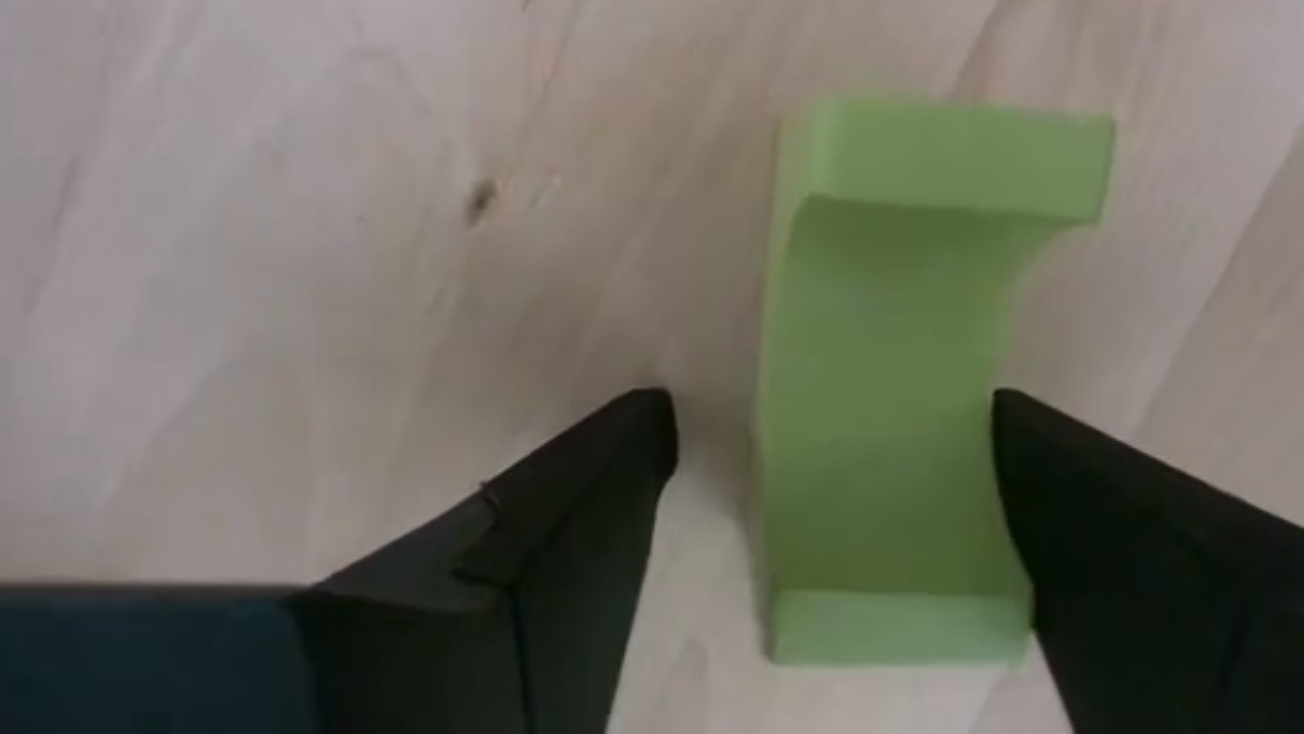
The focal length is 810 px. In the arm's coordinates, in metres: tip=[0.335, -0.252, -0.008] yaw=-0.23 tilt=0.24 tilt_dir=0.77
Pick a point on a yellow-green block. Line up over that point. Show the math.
Yellow-green block: at (912, 376)
Where the gripper would land: (811, 434)
Offset right in the picture: about 0.007 m
Offset up in the picture: about 0.012 m
Picture right, in the arm's axes = (cos(yaw), sin(yaw)) = (cos(-0.23), sin(-0.23)) = (0.974, -0.228)
Picture up, in the arm's axes = (-sin(yaw), cos(yaw)) = (0.228, 0.974)
Move = offset right * picture right + offset up * picture up = 0.007 * (0.974, -0.228) + 0.012 * (0.228, 0.974) = (0.010, 0.010) m
Target = tip + move = (0.335, -0.252) + (0.010, 0.010) = (0.345, -0.242) m
Length of the move = sqrt(0.010^2 + 0.010^2) = 0.014 m
Lined up to begin with (within 0.02 m)? 0.014 < 0.02, so yes
